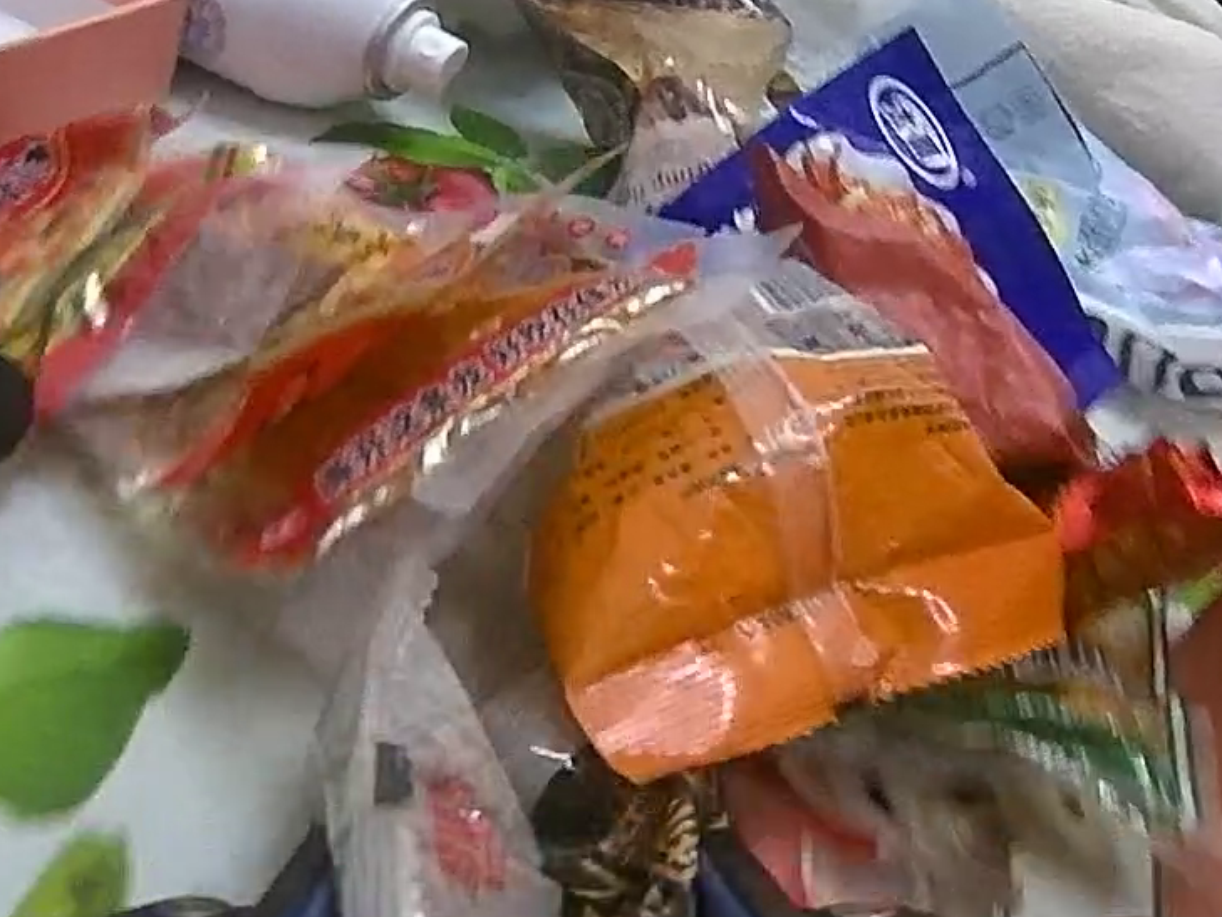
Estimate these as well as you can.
Is the 10 centimetres opening of the gripper too small for the orange packet at x=780, y=547?
[A] Yes
[B] No
Answer: B
With the orange packet at x=780, y=547 as the fixed target, is the dark gold packet at x=631, y=865 moved down or up in the image?
[A] down
[B] up
Answer: B
